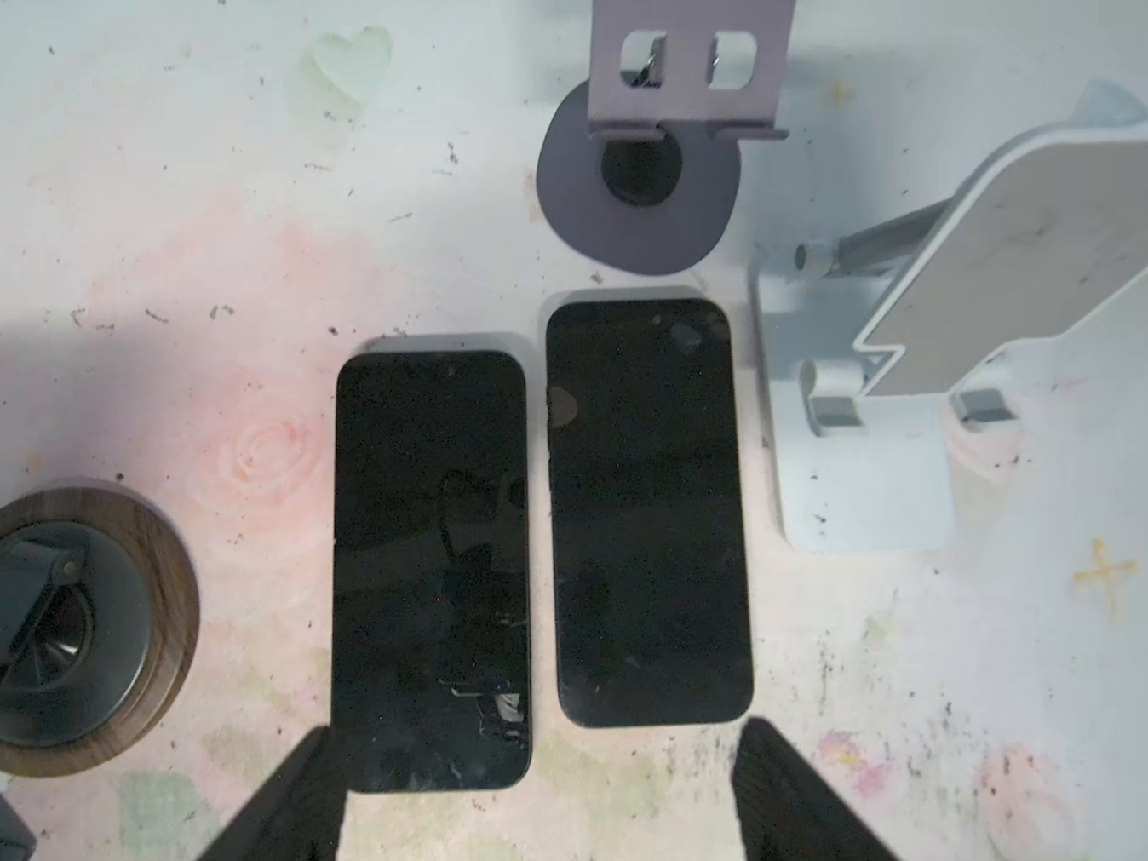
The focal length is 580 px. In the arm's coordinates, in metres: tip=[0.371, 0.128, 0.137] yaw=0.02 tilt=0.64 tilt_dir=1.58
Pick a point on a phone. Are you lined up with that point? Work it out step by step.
Phone: pixel (428, 650)
Going straight down, the gripper lands at: (522, 628)
Offset right in the picture ≈ -0.034 m
Offset up in the picture ≈ -0.007 m
Picture right, in the arm's axes = (cos(yaw), sin(yaw)) = (cos(0.02), sin(0.02)) = (1.000, 0.020)
Picture up, in the arm's axes = (-sin(yaw), cos(yaw)) = (-0.020, 1.000)
Move = offset right · picture right + offset up · picture up = -0.034 · (1.000, 0.020) + (-0.007) · (-0.020, 1.000) = (-0.034, -0.008) m
New position = tip + move = (0.371, 0.128) + (-0.034, -0.008) = (0.337, 0.120) m
Distance to move = √((-0.034)² + (-0.008)²) = 0.035 m
Lined up (within 0.02 m)? 0.035 ≥ 0.02, so no
